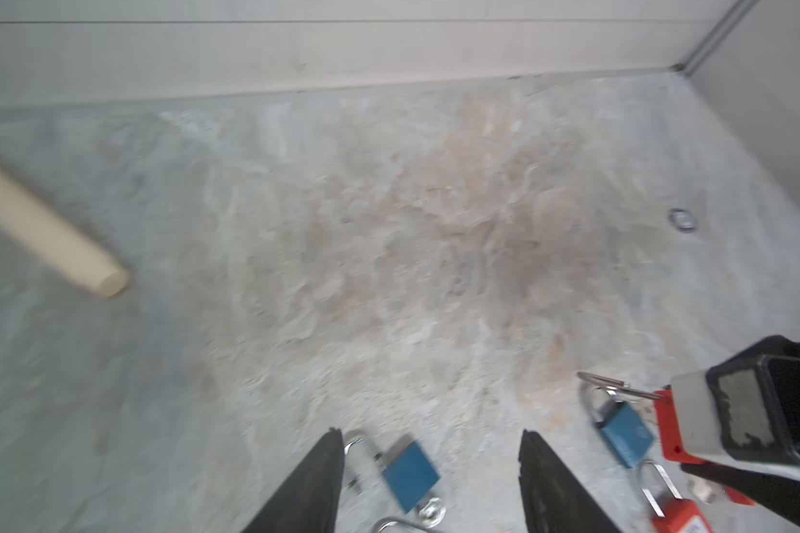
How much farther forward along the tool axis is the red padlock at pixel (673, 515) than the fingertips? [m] approximately 0.099 m
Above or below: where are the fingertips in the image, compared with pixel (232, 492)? above
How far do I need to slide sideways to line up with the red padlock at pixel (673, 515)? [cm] right: 22.0 cm
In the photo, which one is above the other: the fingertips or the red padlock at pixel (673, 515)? the fingertips
